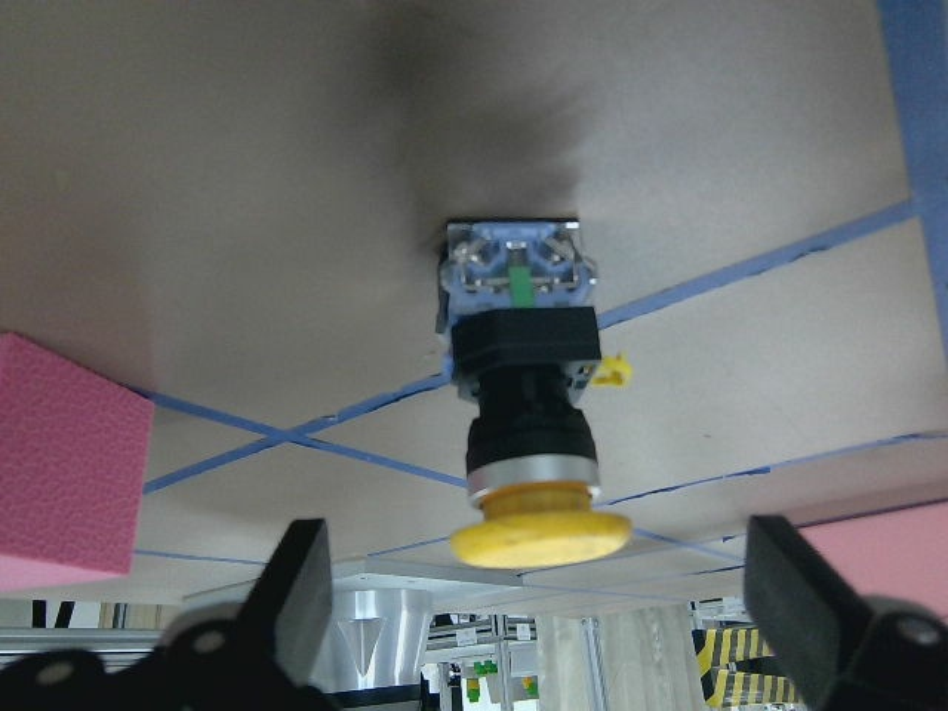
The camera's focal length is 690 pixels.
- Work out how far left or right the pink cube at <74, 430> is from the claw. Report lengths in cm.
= 13.5 left
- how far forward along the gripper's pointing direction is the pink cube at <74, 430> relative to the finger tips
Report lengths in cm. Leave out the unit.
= 4.5
